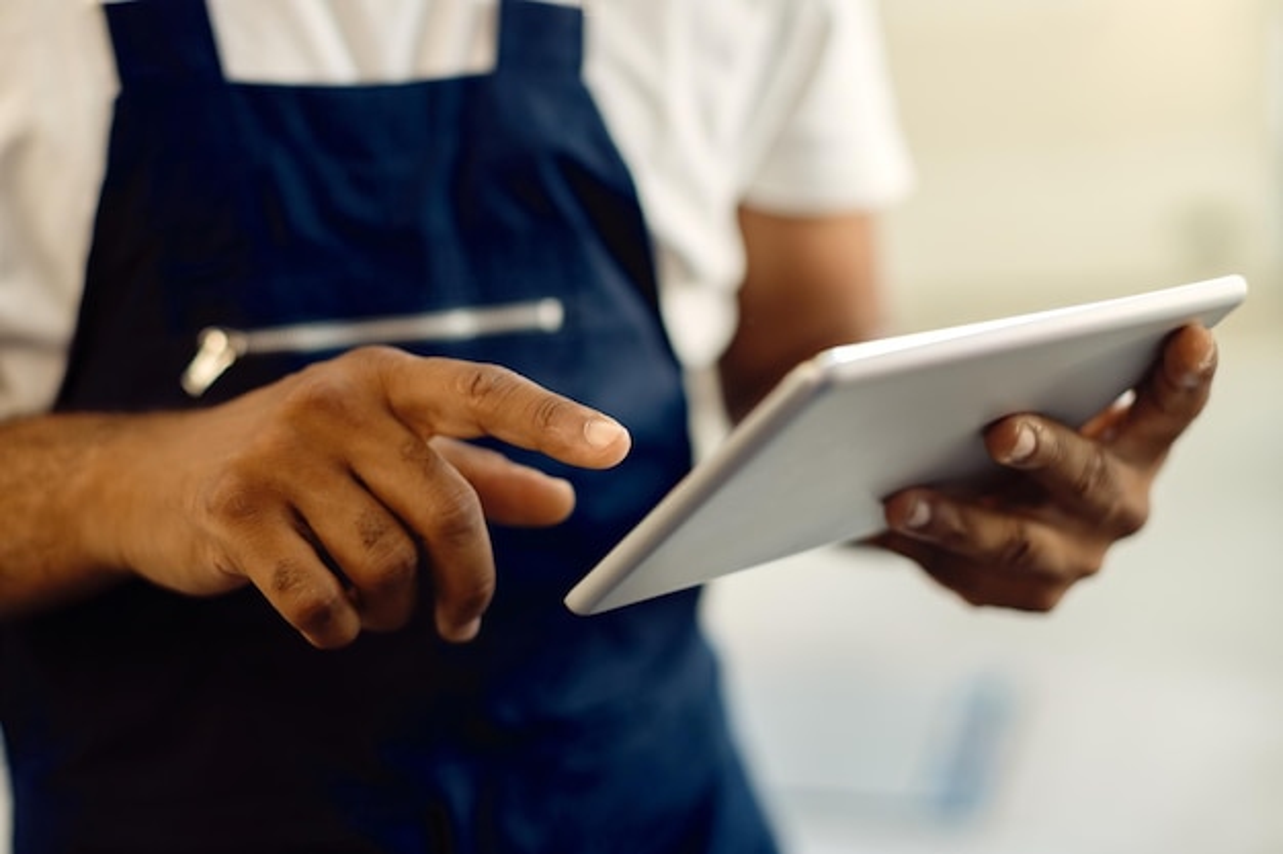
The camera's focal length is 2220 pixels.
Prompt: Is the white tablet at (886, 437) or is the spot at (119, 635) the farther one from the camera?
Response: The spot at (119, 635).

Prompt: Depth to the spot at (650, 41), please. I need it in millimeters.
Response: 1031 mm.

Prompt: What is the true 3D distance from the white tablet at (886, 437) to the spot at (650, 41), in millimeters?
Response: 341 mm.

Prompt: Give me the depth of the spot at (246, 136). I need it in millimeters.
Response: 915 mm.

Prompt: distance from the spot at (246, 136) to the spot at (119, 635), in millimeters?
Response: 215 mm.

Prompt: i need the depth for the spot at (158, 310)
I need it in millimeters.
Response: 915 mm.

